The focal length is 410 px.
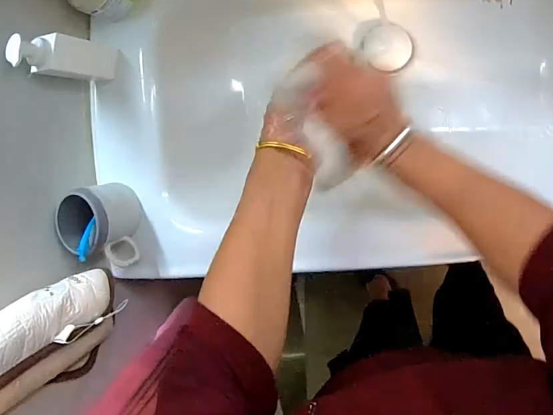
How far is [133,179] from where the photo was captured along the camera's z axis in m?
0.54

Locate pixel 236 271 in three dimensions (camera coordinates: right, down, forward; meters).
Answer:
(-0.036, 0.054, 0.354)

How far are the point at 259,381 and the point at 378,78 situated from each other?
0.27 meters

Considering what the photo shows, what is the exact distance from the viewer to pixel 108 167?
0.54 m

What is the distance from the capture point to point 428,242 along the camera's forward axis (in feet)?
1.30

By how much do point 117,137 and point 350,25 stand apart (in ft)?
1.19

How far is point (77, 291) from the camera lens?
1.331ft

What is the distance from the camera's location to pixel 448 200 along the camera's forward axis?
0.33m

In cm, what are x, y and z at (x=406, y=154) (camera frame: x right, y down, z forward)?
(11.2, -4.7, 34.4)

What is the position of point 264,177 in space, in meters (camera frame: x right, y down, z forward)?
(-0.011, -0.027, 0.377)

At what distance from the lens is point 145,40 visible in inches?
20.45

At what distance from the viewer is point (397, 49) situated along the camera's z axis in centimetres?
52.0

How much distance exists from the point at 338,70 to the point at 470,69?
0.917 feet

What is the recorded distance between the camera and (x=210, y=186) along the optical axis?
57.5cm

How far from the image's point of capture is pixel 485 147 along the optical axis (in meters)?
0.48

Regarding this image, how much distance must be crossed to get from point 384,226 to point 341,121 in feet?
0.42
